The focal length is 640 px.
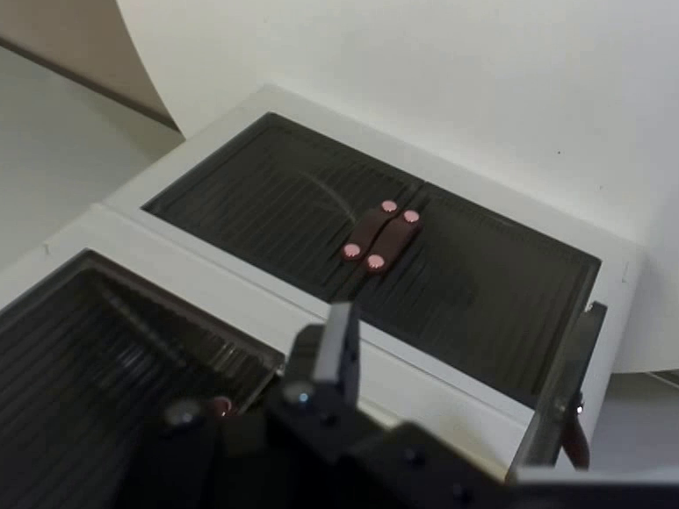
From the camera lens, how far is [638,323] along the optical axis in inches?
29.32

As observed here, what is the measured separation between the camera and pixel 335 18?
2.339ft

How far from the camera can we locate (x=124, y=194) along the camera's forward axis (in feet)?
2.078

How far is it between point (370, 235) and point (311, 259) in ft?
0.205

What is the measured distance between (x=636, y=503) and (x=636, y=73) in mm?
578

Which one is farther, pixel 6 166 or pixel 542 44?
pixel 6 166

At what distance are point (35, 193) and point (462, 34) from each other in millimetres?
786

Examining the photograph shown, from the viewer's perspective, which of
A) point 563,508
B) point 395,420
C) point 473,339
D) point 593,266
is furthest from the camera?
point 593,266

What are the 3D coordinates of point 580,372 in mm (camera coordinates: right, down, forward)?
(206, 101, 533)

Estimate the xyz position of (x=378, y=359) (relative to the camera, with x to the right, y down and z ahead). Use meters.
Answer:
(0.032, 0.086, 0.527)

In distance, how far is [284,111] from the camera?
0.781 m

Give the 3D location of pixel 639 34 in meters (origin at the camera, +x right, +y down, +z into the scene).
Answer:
(0.269, -0.198, 0.553)

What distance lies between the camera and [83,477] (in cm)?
43.8

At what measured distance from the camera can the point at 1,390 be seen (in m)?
0.479

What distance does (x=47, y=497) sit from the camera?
42.6 centimetres

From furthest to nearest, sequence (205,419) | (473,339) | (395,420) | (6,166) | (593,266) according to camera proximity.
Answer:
(6,166)
(593,266)
(473,339)
(395,420)
(205,419)

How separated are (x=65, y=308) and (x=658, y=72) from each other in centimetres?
55.0

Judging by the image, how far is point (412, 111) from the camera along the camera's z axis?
2.411ft

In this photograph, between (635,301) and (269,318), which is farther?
(635,301)

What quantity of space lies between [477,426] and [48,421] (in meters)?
0.305

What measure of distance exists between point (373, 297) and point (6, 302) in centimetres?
29.0

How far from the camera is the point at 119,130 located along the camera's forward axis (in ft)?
4.237

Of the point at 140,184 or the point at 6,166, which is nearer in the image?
the point at 140,184
